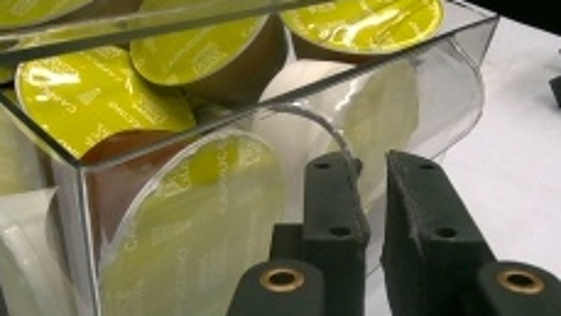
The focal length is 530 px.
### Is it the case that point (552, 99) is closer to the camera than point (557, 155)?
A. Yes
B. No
B.

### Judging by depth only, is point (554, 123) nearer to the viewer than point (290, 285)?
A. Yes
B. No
B.

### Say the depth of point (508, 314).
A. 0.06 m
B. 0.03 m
A.

